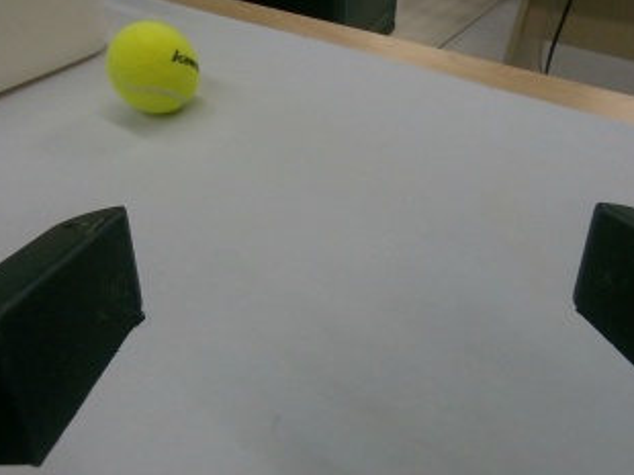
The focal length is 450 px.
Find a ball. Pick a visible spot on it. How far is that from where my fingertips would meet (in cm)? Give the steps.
Where the fingertips would meet: pixel (359, 254), depth ≈ 11.2 cm
Ball: pixel (154, 66), depth ≈ 31.4 cm
Ahead = object depth - fingertip depth = 31.4 - 11.2 = 20.2 cm
Right of the fingertips ≈ -12.9 cm
Down from the fingertips ≈ -12.1 cm
Straight-line distance = √(ahead² + right² + down²) = √(20.2² + (-12.9)² + (-12.1)²) = 26.8 cm
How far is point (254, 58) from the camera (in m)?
0.43
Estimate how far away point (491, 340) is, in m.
0.20
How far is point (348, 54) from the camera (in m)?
0.44
